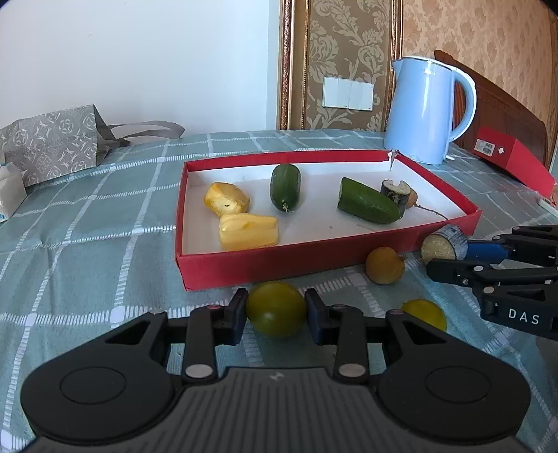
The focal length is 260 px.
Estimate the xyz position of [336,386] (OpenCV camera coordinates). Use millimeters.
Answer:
(15, 38, 55)

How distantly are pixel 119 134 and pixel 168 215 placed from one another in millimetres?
380

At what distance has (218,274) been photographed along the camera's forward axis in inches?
6.76

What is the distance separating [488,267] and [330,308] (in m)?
0.118

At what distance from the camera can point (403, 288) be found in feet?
0.613

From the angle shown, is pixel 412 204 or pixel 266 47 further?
pixel 266 47

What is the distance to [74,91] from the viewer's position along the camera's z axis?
49.2 centimetres

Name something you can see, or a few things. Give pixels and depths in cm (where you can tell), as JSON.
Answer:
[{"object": "orange round fruit", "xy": [384, 265], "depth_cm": 18.1}, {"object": "grey patterned bag", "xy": [52, 146]}, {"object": "light blue kettle", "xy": [427, 112], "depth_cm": 43.7}, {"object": "red box", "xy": [509, 159]}, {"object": "red tray", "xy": [314, 253], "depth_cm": 18.1}, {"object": "yellow-green round fruit", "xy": [276, 308], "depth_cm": 12.6}]

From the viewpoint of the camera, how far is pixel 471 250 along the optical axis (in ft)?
0.555

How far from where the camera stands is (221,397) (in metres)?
0.051

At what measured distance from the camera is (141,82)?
1.850 ft

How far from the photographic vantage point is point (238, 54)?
0.606 m

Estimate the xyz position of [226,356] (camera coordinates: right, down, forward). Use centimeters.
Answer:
(-2.9, 7.2, 13.8)

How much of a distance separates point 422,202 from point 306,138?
319mm

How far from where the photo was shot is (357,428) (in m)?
0.041

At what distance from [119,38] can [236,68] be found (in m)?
0.360

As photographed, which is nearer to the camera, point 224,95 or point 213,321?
point 213,321

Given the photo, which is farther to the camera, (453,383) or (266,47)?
(266,47)
